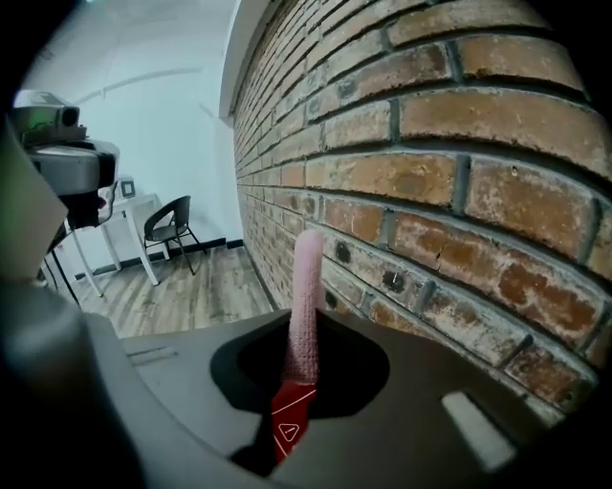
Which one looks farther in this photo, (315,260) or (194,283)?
(194,283)

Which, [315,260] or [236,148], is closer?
[315,260]

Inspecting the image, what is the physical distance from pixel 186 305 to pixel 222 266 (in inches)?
19.60

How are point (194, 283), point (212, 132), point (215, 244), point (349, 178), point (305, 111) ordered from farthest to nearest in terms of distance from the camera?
point (215, 244) > point (212, 132) > point (194, 283) > point (305, 111) > point (349, 178)

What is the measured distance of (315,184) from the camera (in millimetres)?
248

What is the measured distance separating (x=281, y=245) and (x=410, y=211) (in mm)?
395

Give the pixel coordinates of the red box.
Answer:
(291, 428)

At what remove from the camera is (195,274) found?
1.10 metres

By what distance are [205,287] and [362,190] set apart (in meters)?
1.25

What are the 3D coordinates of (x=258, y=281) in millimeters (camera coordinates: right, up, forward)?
(-376, -323, 1070)

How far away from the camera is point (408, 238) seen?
0.427 feet

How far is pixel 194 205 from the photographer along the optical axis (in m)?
1.31

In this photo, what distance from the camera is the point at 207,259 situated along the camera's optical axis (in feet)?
4.44

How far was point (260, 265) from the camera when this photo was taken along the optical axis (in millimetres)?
943

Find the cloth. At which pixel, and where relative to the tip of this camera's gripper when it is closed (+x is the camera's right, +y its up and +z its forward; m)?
(307, 287), offset (0.007, 0.020, -0.008)

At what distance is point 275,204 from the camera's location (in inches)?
17.25

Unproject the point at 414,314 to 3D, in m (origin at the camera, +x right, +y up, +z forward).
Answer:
(0.124, -0.086, 0.132)

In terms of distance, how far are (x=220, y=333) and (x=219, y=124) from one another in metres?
1.82

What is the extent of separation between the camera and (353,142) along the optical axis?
0.16 m

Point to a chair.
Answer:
[169, 224]
